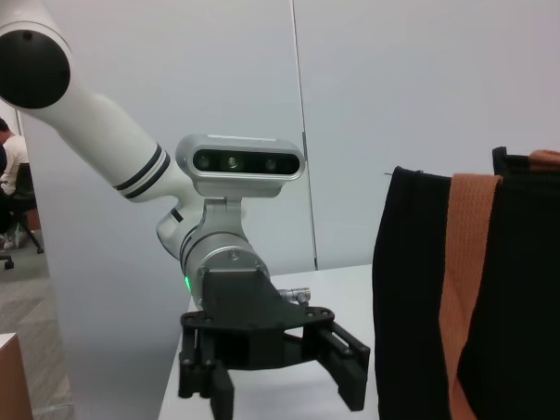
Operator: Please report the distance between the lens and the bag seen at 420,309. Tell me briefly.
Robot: That's 32.2 cm.
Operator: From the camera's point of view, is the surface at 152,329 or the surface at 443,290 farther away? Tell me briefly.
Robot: I'd go with the surface at 152,329.
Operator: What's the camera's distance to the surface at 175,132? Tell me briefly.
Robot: Estimated at 81.1 cm.
